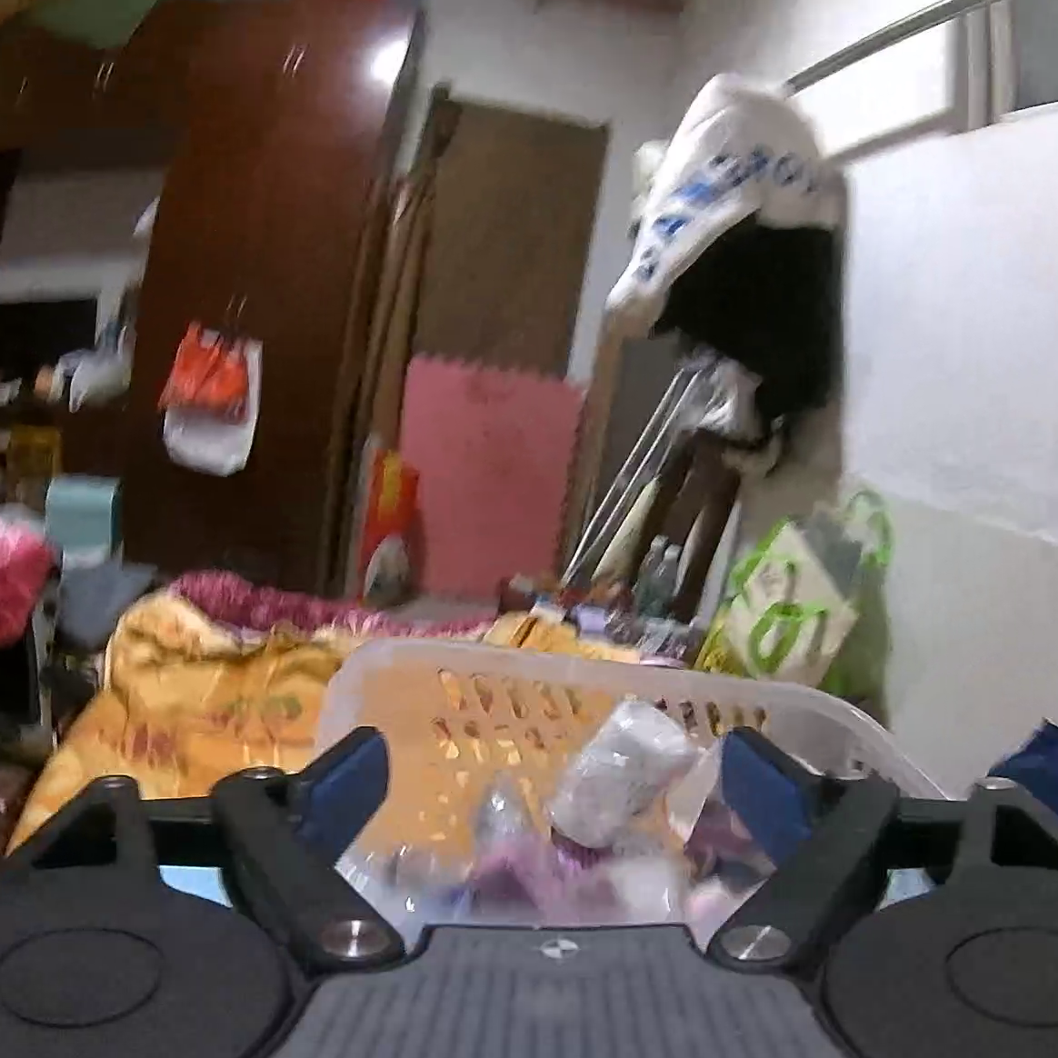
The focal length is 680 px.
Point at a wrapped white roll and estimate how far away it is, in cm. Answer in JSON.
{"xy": [622, 785], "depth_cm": 28.7}
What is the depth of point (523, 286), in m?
2.586
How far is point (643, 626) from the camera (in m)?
1.490
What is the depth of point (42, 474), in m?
1.935
